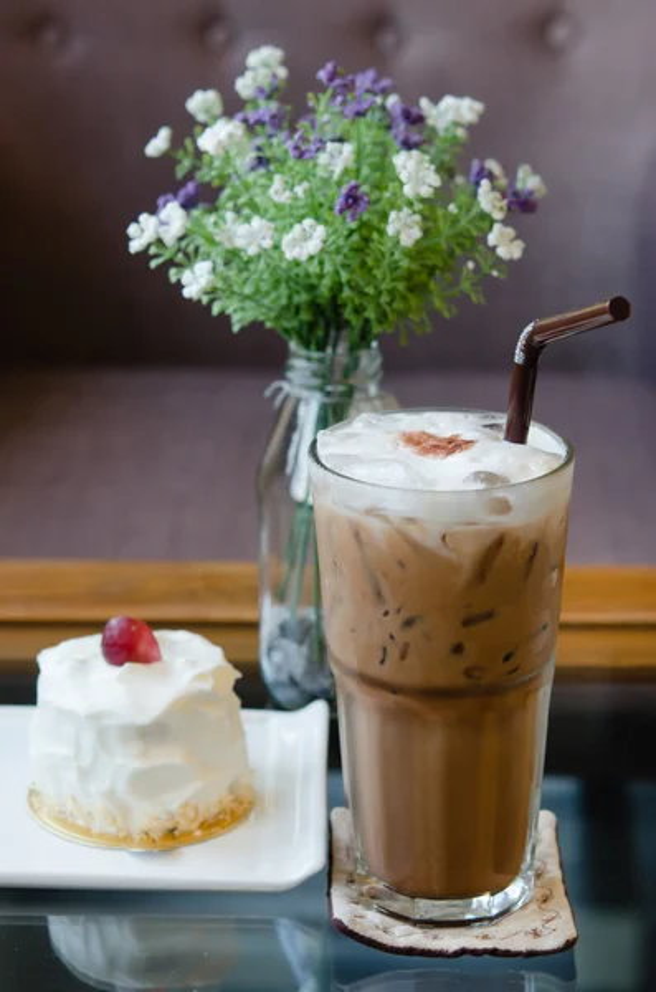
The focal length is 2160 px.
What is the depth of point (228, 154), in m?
0.85
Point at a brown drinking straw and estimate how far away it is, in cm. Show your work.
Position in the image: (536, 349)
Endpoints: (504, 435), (613, 296)
Span in pixels = √((613 − 504)² + (435 − 296)²) = 177 px
Physical span ≈ 5.5 cm
Distance = focal length × physical span ÷ span in pixels = 2160 × 5.5 ÷ 177 = 67.1 cm
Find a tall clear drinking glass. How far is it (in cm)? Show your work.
Position in the image: (445, 680)
Endpoints: (445, 918), (475, 412)
Span in pixels = √((475 − 445)² + (918 − 412)²) = 507 px
Physical span ≈ 16.3 cm
Distance = focal length × physical span ÷ span in pixels = 2160 × 16.3 ÷ 507 = 69.4 cm
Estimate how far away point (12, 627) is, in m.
0.89
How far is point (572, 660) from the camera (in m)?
0.87
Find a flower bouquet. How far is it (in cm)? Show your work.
Position in the image: (326, 270)
Endpoints: (281, 701), (351, 76)
Span in pixels = √((351 − 281)² + (701 − 76)²) = 629 px
Physical span ≈ 24.1 cm
Distance = focal length × physical span ÷ span in pixels = 2160 × 24.1 ÷ 629 = 82.8 cm
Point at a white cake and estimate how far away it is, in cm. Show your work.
Position in the image: (139, 739)
Endpoints: (33, 720), (247, 758)
Span in pixels = √((247 − 33)² + (758 − 720)²) = 217 px
Physical span ≈ 7.5 cm
Distance = focal length × physical span ÷ span in pixels = 2160 × 7.5 ÷ 217 = 74.7 cm
